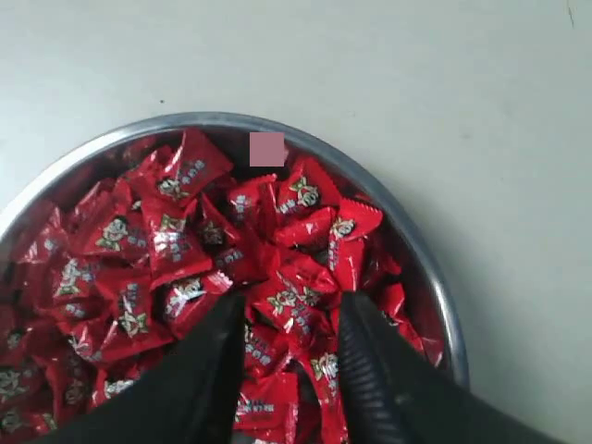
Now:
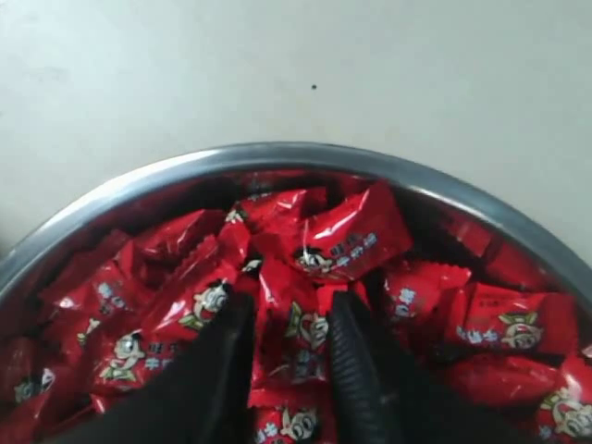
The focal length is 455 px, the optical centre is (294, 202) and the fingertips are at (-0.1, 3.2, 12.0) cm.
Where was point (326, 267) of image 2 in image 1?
[177, 186]
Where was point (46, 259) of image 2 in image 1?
[8, 237]
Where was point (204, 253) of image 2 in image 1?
[103, 202]
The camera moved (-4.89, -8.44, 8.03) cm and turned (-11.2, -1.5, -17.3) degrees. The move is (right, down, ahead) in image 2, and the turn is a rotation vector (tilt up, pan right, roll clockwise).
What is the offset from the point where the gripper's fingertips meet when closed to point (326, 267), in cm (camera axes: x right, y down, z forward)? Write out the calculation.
Match in image 1: (177, 186)
Lens distortion: small
Without the rotation = (177, 186) rotated by (11.2, 1.5, 17.3) degrees = (210, 63)
Parallax in y = 63 - 267 = -204 px
Pixels from centre = 63 - 202 = -139 px
Depth = (focal length * move down - pixels from centre * move ahead) / parallax = (455 * (-8.44) - (-139) * 8.03) / (-204) = (-3840.2 - (-1116.17)) / (-204) = -2724.03 / (-204) = 13.4 cm
Right of the camera = (x - centre x) * depth / focal length = (326 - 294) * 13.4 / 455 = 0.9 cm
Down from the camera = (y - centre y) * depth / focal length = (267 - 202) * 13.4 / 455 = 1.9 cm
From the fingertips = (right, down, depth) - fingertips = (0.9, 1.9, 13.4) - (-0.1, 3.2, 12.0) = (1.0, -1.3, 1.4) cm
If I closed now, would that point be between the fingertips? no
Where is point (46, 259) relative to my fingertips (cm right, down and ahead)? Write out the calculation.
Match in image 1: (8, 237)
Lens distortion: small
Without the rotation = (8, 237) rotated by (11.2, 1.5, 17.3) degrees = (34, 63)
Parallax in y = 63 - 259 = -196 px
Pixels from centre = 63 - 202 = -139 px
Depth = (focal length * move down - pixels from centre * move ahead) / parallax = (455 * (-8.44) - (-139) * 8.03) / (-196) = (-3840.2 - (-1116.17)) / (-196) = -2724.03 / (-196) = 13.9 cm
Right of the camera = (x - centre x) * depth / focal length = (46 - 294) * 13.9 / 455 = -7.6 cm
Down from the camera = (y - centre y) * depth / focal length = (259 - 202) * 13.9 / 455 = 1.7 cm
From the fingertips = (right, down, depth) - fingertips = (-7.6, 1.7, 13.9) - (-0.1, 3.2, 12.0) = (-7.5, -1.5, 1.9) cm
If I closed now, would that point be between the fingertips? no
